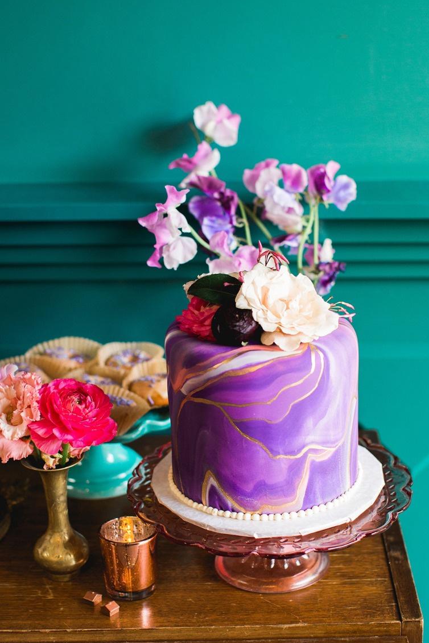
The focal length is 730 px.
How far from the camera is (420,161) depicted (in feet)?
4.15

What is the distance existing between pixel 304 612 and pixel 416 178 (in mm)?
768

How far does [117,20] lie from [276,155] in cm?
34

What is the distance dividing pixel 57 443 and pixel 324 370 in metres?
0.31

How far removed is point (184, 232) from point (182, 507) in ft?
1.82

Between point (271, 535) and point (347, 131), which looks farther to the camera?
point (347, 131)

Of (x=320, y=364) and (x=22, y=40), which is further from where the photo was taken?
(x=22, y=40)

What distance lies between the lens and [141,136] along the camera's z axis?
1279 millimetres

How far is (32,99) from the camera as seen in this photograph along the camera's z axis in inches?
50.2

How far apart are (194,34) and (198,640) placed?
3.09 feet

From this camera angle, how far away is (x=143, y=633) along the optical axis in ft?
2.65

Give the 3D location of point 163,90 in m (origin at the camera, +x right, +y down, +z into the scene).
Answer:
(-0.09, -0.39, 1.26)

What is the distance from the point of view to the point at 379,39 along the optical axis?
4.05 feet

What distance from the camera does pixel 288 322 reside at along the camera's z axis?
75 centimetres

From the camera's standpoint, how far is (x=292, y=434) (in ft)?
2.55

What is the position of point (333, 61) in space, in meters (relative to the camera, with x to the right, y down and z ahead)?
(0.20, -0.44, 1.25)

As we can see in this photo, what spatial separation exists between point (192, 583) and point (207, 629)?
88 mm

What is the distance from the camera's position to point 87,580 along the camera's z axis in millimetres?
903

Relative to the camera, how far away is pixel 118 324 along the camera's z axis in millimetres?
1352

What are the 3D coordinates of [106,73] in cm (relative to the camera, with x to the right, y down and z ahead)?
(-18, -42, 126)
